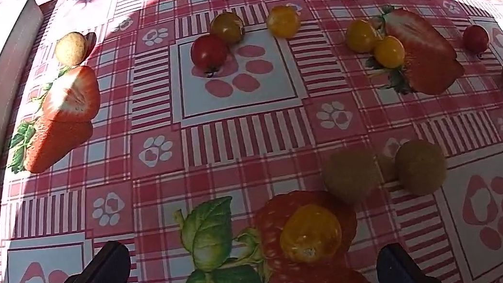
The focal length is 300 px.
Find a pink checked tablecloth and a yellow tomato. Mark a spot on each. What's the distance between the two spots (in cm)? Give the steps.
Pink checked tablecloth: pixel (230, 138), depth: about 15.2 cm
Yellow tomato: pixel (310, 233), depth: about 11.0 cm
Difference in the image plane: about 5.1 cm
Depth difference = 15.2 - 11.0 = 4.2 cm
Total distance = sqrt(difference in the image plane^2 + depth difference^2) = sqrt(5.1^2 + 4.2^2) = 6.6 cm
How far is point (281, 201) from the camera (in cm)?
13.7
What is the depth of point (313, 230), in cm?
11.0
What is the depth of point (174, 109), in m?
0.163
